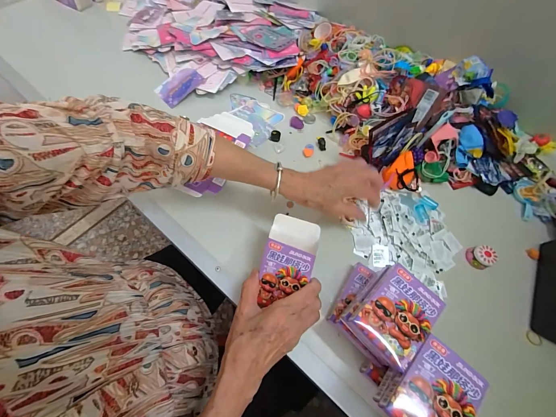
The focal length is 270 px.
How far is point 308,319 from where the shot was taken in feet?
1.045

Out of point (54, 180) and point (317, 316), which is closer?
point (54, 180)

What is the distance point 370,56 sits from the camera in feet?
1.627

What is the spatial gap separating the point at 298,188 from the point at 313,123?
0.785ft

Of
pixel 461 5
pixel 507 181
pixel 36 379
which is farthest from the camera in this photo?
pixel 461 5

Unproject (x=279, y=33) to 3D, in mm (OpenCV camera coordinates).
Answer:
(3, -373, 565)

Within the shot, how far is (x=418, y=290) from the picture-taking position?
300mm

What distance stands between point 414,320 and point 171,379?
29.5 centimetres

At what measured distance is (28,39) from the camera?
24.95 inches

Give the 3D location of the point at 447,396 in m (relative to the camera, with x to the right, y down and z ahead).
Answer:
(0.162, 0.180, 0.254)

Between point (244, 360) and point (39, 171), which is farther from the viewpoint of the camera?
point (244, 360)

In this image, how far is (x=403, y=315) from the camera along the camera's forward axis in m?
0.285

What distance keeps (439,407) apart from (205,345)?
29.6 centimetres

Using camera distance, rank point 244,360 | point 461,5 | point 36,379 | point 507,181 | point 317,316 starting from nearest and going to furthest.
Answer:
1. point 36,379
2. point 244,360
3. point 317,316
4. point 507,181
5. point 461,5

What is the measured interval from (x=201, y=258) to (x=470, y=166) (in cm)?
48.2

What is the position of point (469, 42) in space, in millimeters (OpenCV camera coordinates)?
(426, -371, 592)

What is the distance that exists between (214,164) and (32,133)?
16.2 cm

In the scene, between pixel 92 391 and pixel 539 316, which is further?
pixel 539 316

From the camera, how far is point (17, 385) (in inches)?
6.82

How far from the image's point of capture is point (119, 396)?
0.791ft

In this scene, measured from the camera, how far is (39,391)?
0.183 m

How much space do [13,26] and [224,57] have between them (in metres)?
0.525

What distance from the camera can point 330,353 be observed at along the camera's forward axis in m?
0.350
